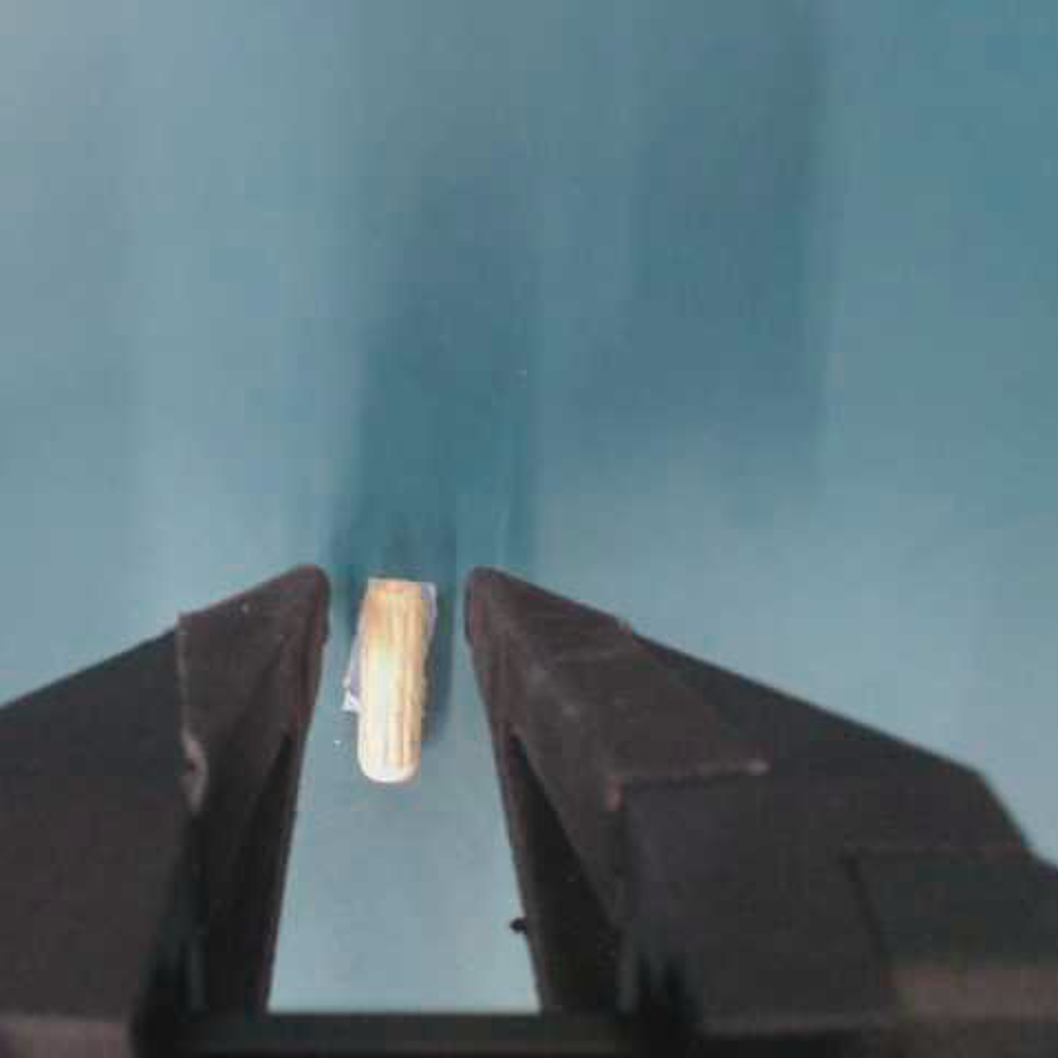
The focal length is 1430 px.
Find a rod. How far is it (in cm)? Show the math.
Position in the image: (395, 673)
Endpoints: (392, 781), (396, 581)
Span in the image = sqrt((396 - 392)^2 + (781 - 581)^2) = 200 px
True span: about 2.4 cm
Depth = focal length * true span / span in the image = 1430 * 2.4 / 200 = 17.2 cm
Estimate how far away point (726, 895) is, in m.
0.078
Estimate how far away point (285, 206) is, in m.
0.174
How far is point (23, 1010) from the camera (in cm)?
7.9
